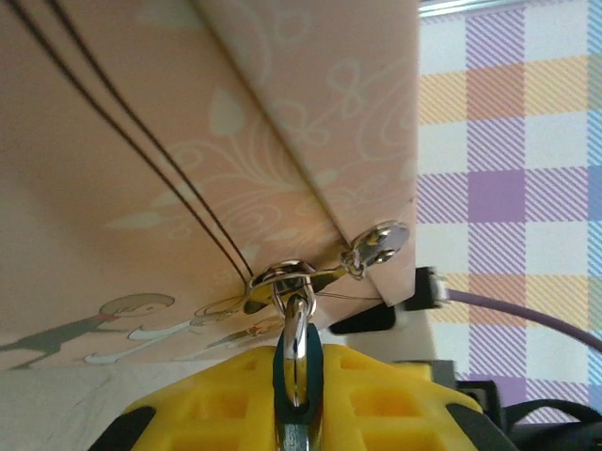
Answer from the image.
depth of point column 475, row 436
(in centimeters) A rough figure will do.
It's roughly 5 centimeters from the lens.
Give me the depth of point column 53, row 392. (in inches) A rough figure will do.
Somewhere near 6 inches.
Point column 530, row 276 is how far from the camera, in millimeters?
614 millimeters from the camera.
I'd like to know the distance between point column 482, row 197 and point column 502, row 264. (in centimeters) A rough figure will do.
Looks like 12 centimeters.
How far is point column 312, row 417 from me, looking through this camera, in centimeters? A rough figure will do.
I'd estimate 7 centimeters.
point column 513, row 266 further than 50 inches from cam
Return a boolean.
False
